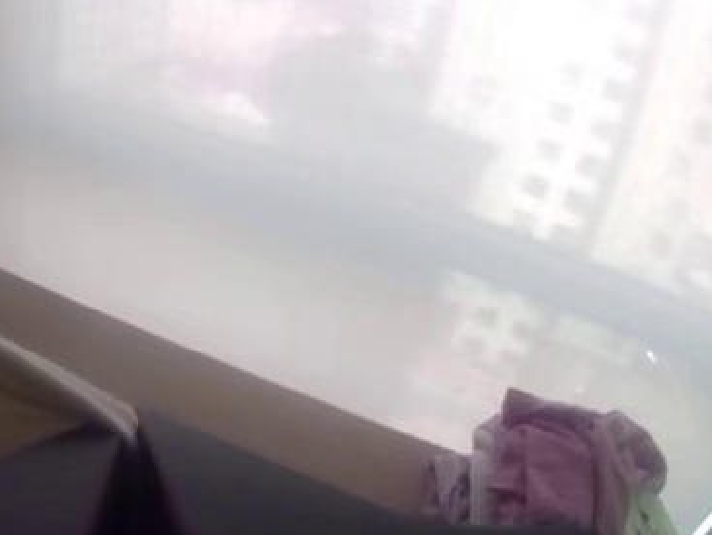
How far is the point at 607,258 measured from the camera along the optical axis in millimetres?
848

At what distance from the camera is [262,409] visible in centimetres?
76.4

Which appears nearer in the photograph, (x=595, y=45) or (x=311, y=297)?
(x=595, y=45)

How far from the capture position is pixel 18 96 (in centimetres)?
83.7

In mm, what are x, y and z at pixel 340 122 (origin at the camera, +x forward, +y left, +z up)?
(815, 15, 177)

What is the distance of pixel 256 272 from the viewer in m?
0.919

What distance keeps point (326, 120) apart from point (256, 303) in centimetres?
28.5

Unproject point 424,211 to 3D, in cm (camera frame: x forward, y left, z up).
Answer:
(85.6, -8.9, 6.9)

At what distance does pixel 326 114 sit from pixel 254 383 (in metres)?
0.338

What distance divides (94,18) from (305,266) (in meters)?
0.432

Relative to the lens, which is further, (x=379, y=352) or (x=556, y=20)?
(x=379, y=352)

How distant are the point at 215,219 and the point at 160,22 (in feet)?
0.897

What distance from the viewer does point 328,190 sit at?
0.856 meters

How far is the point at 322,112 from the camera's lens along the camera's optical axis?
811mm

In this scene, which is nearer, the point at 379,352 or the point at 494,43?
the point at 494,43

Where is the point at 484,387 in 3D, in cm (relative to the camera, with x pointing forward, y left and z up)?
(94.8, -19.1, -16.8)

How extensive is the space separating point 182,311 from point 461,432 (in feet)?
1.442

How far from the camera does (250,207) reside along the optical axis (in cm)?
87.9

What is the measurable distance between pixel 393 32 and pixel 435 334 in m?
0.404

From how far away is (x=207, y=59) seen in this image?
791mm

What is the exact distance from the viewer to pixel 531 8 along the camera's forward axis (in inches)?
28.38
